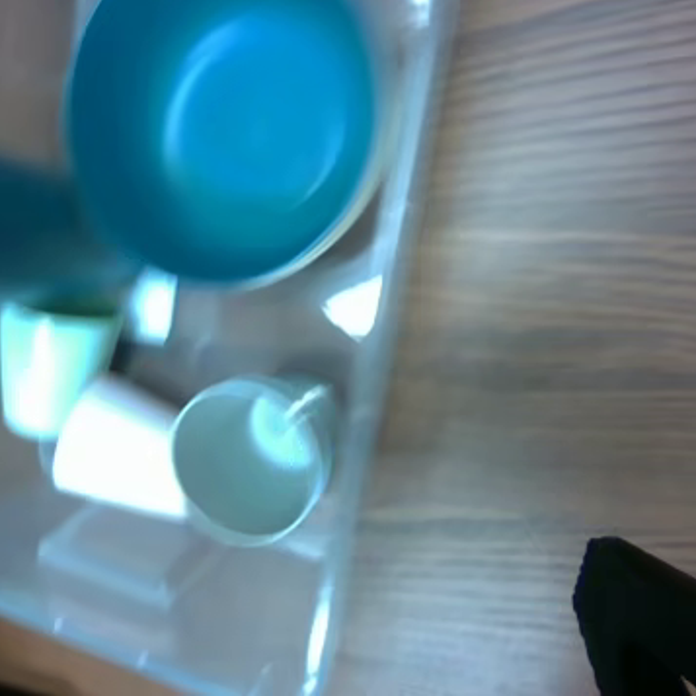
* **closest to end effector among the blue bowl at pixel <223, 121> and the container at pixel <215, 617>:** the blue bowl
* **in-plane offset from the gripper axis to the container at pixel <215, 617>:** left: 39 mm, down: 292 mm
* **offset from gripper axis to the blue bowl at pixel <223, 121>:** left: 28 mm, up: 36 mm
